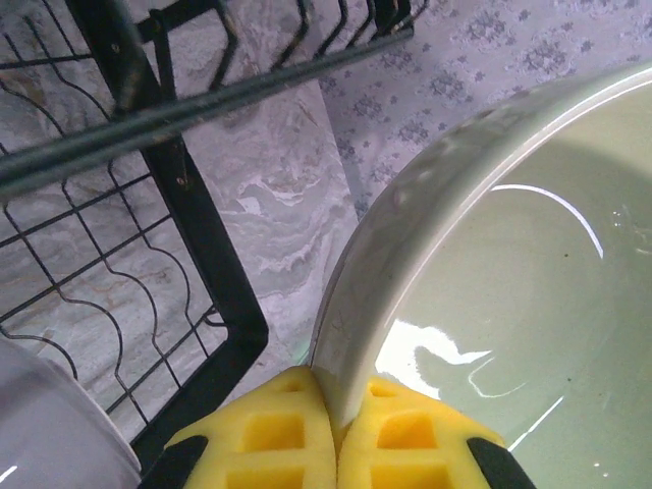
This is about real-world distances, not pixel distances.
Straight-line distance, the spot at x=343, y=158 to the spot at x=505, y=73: 0.285 m.
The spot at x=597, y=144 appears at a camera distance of 0.110 m.
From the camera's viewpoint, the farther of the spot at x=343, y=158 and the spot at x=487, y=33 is the spot at x=343, y=158.
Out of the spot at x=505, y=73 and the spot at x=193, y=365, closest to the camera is the spot at x=193, y=365.
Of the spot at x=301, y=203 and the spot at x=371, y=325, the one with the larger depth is the spot at x=301, y=203.
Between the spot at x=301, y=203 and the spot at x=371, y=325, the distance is 0.470 m.
